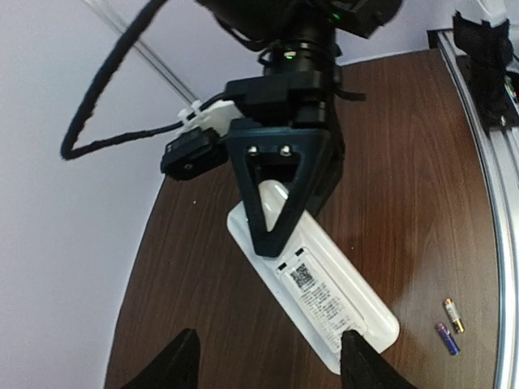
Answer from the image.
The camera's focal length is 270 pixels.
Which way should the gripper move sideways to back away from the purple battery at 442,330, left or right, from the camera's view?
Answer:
left
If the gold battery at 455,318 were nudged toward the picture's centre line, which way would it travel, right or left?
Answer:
left
